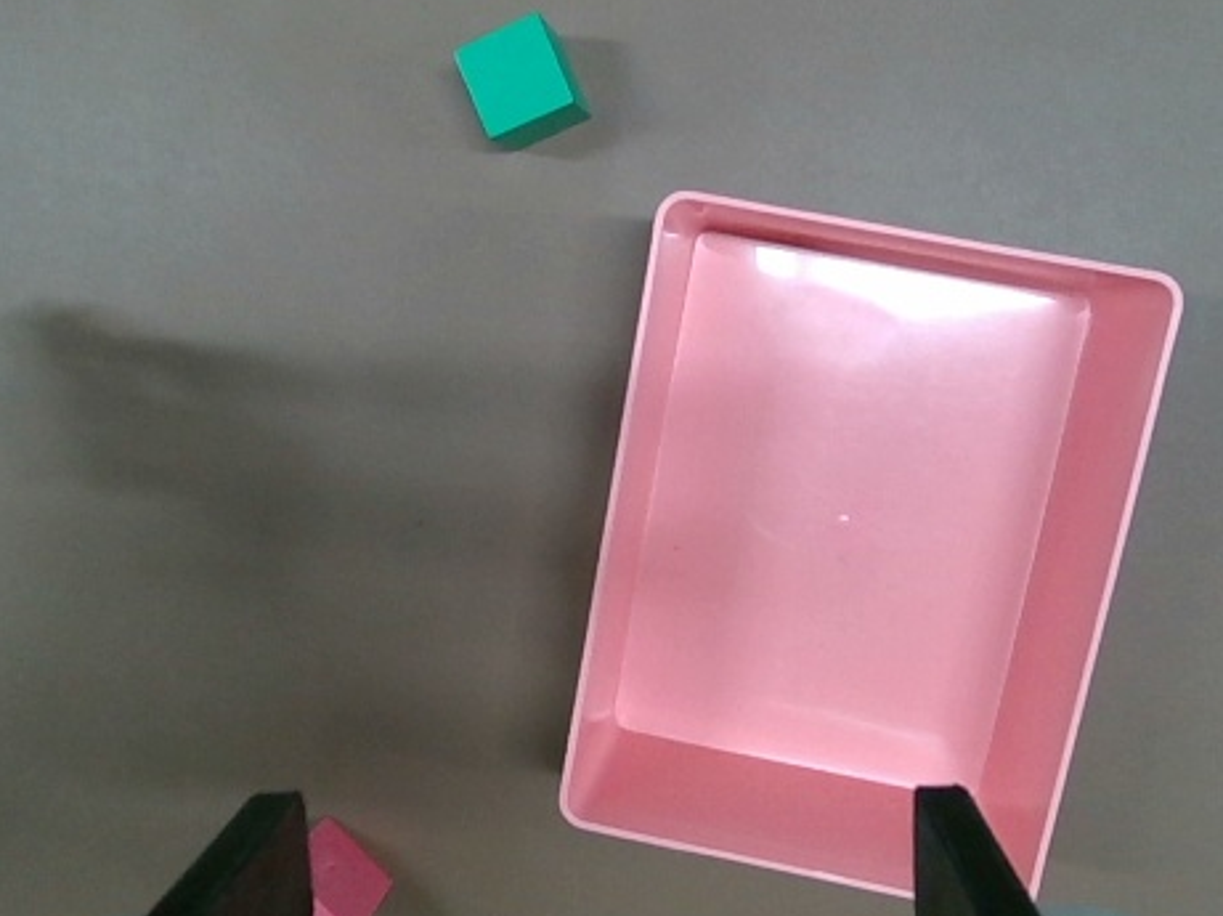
If the green cube at [518, 73] were picked up and set down at the pink tray at [890, 426], it would have traveled across the image to the right.
Vertical direction of the pink tray at [890, 426] from the green cube at [518, 73] in the frame: down
